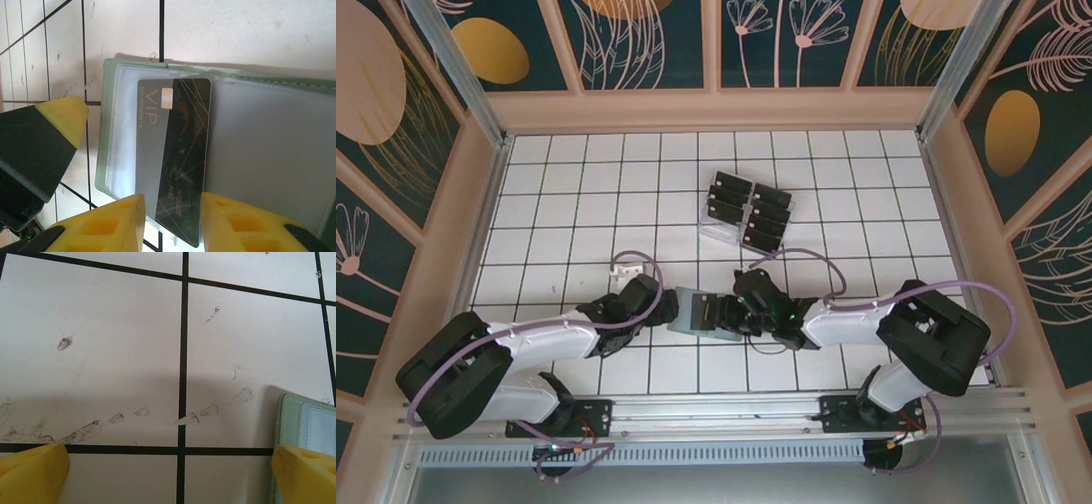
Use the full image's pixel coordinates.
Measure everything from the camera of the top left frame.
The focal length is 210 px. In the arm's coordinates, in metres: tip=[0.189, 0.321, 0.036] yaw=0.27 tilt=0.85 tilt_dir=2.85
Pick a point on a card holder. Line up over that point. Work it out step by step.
Card holder: pixel (273, 136)
Spot straight below the gripper: (197, 193)
Offset right in the picture: about 0.034 m
Offset up in the picture: about 0.031 m
Picture right, in the arm's axes = (cos(yaw), sin(yaw)) = (cos(0.27), sin(0.27)) = (0.964, 0.267)
Picture up, in the arm's axes = (-sin(yaw), cos(yaw)) = (-0.267, 0.964)
Move = offset right * picture right + offset up * picture up = 0.034 * (0.964, 0.267) + 0.031 * (-0.267, 0.964) = (0.024, 0.039) m
Goal = tip + move = (0.189, 0.321) + (0.024, 0.039) = (0.213, 0.360) m
Length of the move = sqrt(0.024^2 + 0.039^2) = 0.046 m
Lined up before moving (within 0.02 m)? 0.046 >= 0.02, so no
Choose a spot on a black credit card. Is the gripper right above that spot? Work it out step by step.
Black credit card: pixel (184, 157)
Spot straight below the gripper: (197, 193)
Offset right in the picture: about -0.009 m
Offset up in the picture: about 0.017 m
Picture right, in the arm's axes = (cos(yaw), sin(yaw)) = (cos(0.27), sin(0.27)) = (0.964, 0.267)
Picture up, in the arm's axes = (-sin(yaw), cos(yaw)) = (-0.267, 0.964)
Move = offset right * picture right + offset up * picture up = -0.009 * (0.964, 0.267) + 0.017 * (-0.267, 0.964) = (-0.013, 0.014) m
Goal = tip + move = (0.189, 0.321) + (-0.013, 0.014) = (0.176, 0.335) m
Length of the move = sqrt((-0.013)^2 + 0.014^2) = 0.019 m
Lined up (within 0.02 m)? 0.019 < 0.02, so yes
